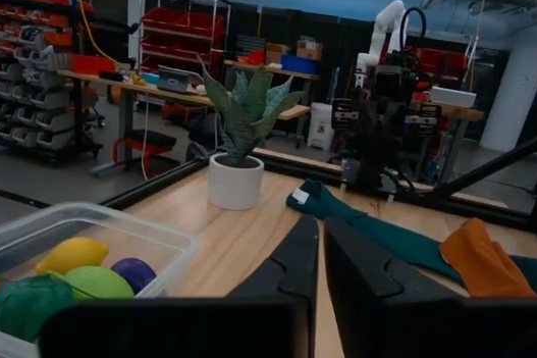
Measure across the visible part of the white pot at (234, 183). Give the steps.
Physical size: about 9.0 cm
Opposite edges: (208, 179), (260, 185)
Size in pixels = sqrt((260 - 208)^2 + (185 - 179)^2) = 52 px
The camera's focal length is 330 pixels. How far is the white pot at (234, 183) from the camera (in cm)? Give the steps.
Depth = focal length * physical size / size in pixels = 330 * 9.0 / 52 = 57.1 cm
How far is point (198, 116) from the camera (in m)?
3.112
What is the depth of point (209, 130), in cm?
294.4
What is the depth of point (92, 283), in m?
0.285
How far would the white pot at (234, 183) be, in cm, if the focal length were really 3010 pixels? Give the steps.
Depth = focal length * physical size / size in pixels = 3010 * 9.0 / 52 = 521.0 cm
